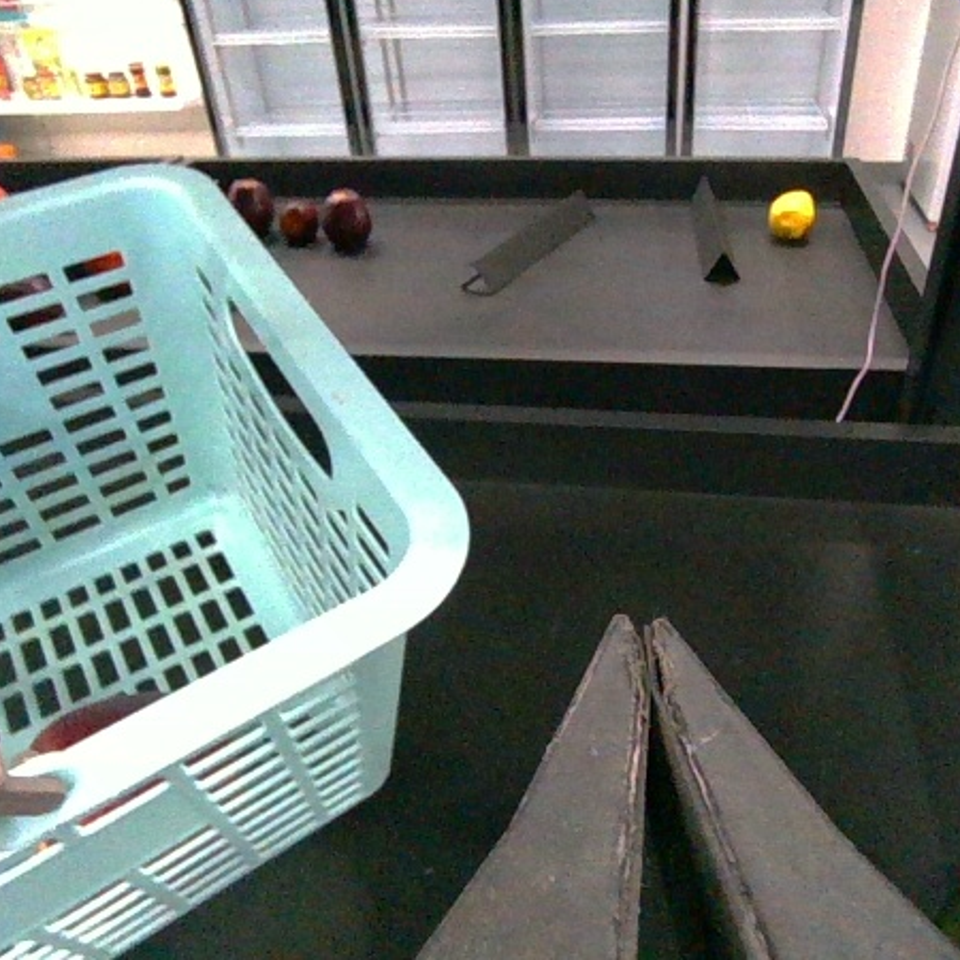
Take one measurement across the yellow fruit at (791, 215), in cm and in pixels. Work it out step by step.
Actual size ≈ 8.4 cm
Opposite edges: (791, 190), (791, 244)
Size in pixels = 244 − 190 = 54 px
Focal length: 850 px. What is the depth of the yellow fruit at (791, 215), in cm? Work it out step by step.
Distance from the camera = focal length × actual size ÷ size in pixels = 850 × 8.4 ÷ 54 = 132.2 cm
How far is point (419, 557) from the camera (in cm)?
24.5
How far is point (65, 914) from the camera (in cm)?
27.1
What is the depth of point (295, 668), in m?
0.22
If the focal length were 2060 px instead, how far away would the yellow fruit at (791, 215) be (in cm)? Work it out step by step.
Distance from the camera = focal length × actual size ÷ size in pixels = 2060 × 8.4 ÷ 54 = 320.4 cm
